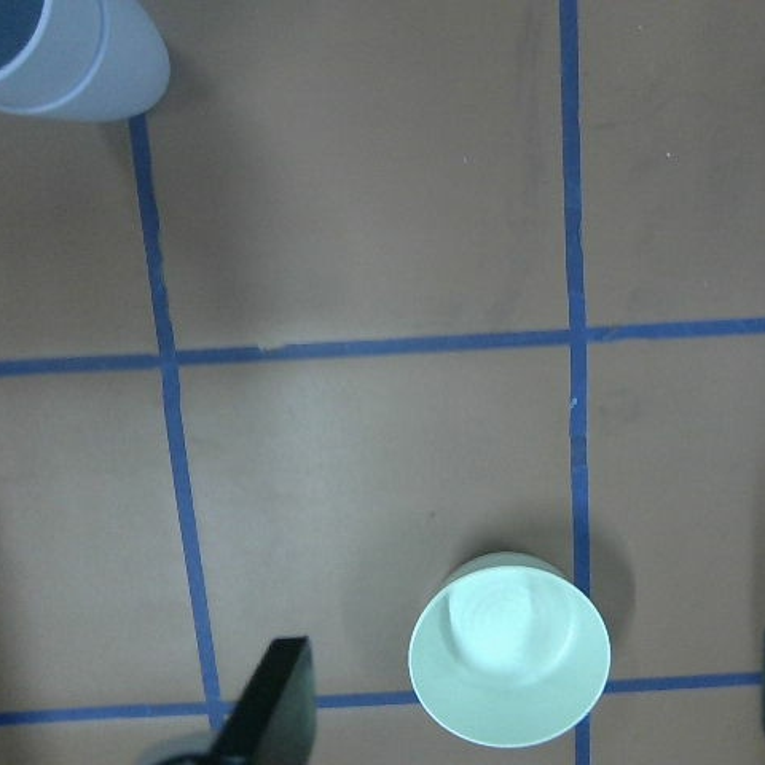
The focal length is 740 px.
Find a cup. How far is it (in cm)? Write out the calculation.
Pixel: (509, 654)
Endpoints: (438, 592), (577, 721)
Size in the image = sqrt((577 - 438)^2 + (721 - 592)^2) = 190 px
True size: about 11.4 cm
Depth = focal length * true size / size in the image = 740 * 11.4 / 190 = 44.4 cm
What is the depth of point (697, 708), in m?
0.498
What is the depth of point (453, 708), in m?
0.460
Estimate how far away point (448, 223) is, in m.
0.428
